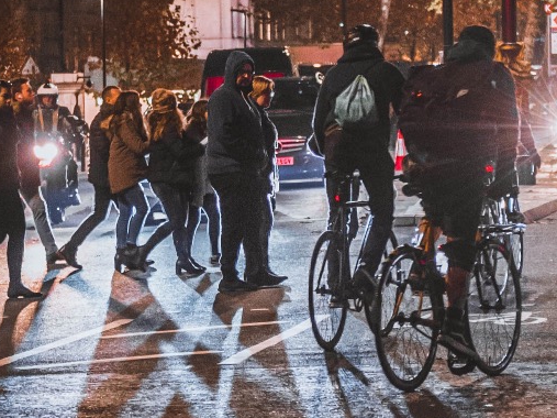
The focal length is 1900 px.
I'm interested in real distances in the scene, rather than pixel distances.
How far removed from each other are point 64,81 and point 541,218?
85.6 ft

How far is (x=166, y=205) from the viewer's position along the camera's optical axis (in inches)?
579

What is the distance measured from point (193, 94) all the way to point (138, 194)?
90.1 feet

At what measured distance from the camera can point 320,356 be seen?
969 centimetres

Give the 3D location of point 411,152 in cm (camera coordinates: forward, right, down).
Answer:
(889, 62, -26)

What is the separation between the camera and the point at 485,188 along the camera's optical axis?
8.85m

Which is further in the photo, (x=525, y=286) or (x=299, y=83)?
(x=299, y=83)

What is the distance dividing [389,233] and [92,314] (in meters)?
2.73

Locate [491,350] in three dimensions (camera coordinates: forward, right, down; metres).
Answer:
(8.88, 0.99, 0.65)

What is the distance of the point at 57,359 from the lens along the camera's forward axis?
9.81m

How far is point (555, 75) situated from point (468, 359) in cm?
4840

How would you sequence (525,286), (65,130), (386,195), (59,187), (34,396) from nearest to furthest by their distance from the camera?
(34,396), (386,195), (525,286), (59,187), (65,130)

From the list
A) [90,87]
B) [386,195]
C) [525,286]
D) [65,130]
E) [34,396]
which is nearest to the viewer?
[34,396]

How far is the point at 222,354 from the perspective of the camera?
9907 mm

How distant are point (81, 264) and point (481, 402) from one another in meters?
7.91

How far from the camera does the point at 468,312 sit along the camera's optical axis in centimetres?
870

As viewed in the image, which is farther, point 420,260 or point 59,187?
point 59,187

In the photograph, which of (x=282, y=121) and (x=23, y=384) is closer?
(x=23, y=384)

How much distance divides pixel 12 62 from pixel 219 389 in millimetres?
34464

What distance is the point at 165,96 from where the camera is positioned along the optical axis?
15.0m

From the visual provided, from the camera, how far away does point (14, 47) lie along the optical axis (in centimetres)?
4223

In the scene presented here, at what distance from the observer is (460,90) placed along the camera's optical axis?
8809 millimetres

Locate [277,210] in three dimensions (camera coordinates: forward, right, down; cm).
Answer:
(2264, -1, 2)
